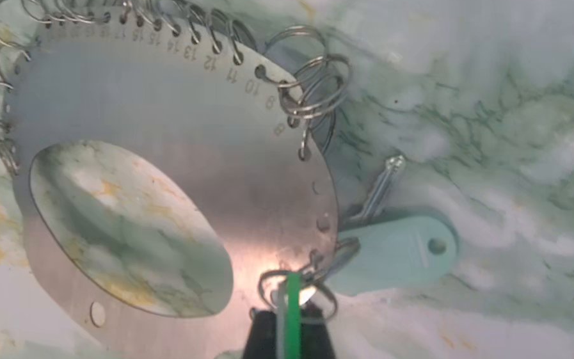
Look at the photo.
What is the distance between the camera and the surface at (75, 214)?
20.9 centimeters
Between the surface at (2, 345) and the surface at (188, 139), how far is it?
17.5 centimeters
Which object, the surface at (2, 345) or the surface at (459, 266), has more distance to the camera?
the surface at (2, 345)
